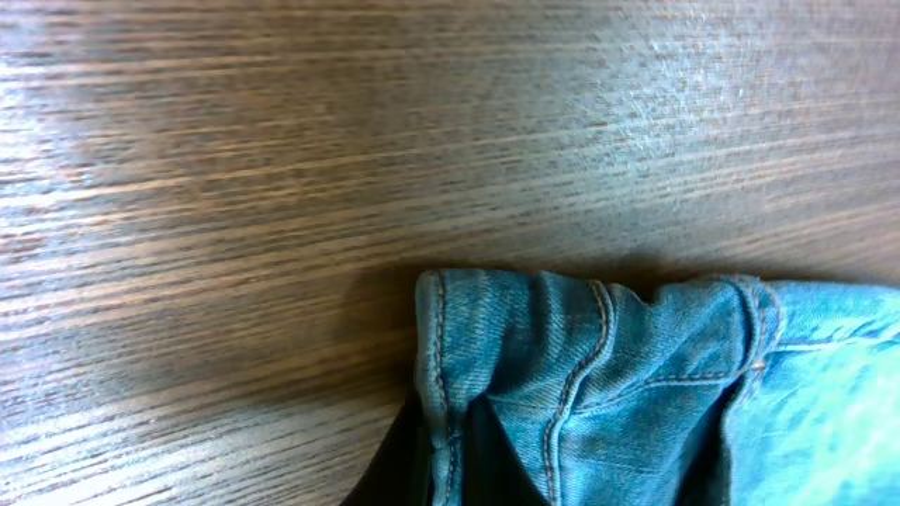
Need the left-right offset of the jeans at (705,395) wrt the fingertips.
A) 3 in to the left
B) 3 in to the right
=> B) 3 in to the right
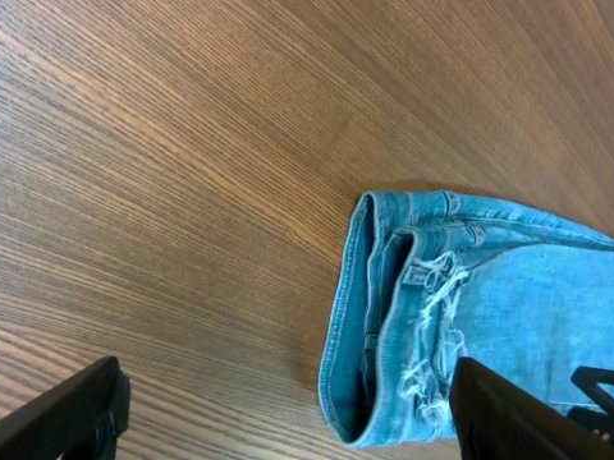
Need the left-right offset of the jeans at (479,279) wrt the fingertips.
A) 6 in to the right
B) 6 in to the left
=> A) 6 in to the right
